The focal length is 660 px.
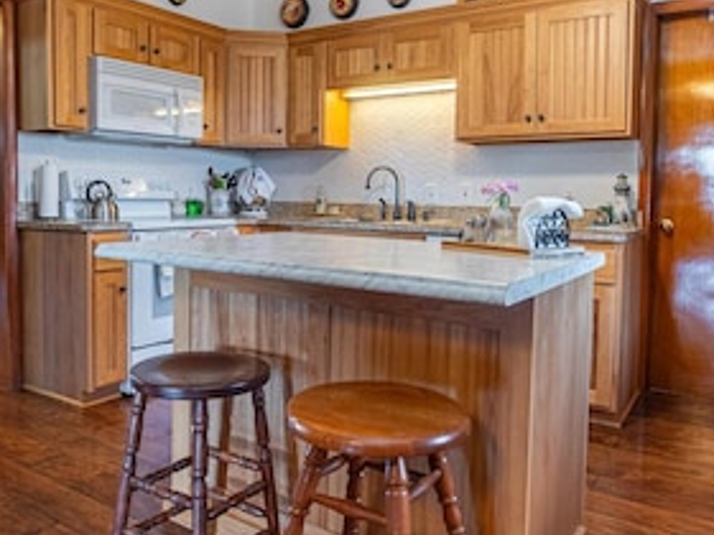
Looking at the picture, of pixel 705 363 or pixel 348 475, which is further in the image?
pixel 705 363

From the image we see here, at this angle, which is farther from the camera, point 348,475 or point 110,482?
point 110,482

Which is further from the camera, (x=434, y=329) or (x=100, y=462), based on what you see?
(x=100, y=462)

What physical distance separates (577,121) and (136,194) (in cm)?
266

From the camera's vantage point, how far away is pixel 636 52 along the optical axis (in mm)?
3252

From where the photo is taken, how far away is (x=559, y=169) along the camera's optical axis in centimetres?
377

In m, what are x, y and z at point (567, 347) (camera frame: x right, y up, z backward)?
(0.56, -0.21, -1.77)

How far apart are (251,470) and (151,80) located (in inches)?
104

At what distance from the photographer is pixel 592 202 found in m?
3.70

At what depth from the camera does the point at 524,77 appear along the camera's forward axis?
138 inches

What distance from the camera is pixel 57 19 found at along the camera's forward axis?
3.34 meters

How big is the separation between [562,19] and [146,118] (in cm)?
238

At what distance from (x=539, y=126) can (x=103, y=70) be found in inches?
94.1

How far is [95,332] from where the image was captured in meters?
3.31

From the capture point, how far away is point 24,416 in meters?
3.19

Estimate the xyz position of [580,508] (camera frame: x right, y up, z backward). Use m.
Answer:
(0.68, -0.73, -2.07)

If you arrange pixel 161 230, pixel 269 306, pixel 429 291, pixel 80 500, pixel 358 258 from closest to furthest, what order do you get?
pixel 429 291 → pixel 358 258 → pixel 269 306 → pixel 80 500 → pixel 161 230

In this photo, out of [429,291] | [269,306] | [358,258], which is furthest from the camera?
[269,306]

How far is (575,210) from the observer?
169 cm

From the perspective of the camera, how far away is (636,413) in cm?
339

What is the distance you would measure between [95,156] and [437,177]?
2.13m

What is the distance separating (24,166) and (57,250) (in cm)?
59

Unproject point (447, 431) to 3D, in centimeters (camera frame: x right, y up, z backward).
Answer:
(18, -32, -134)
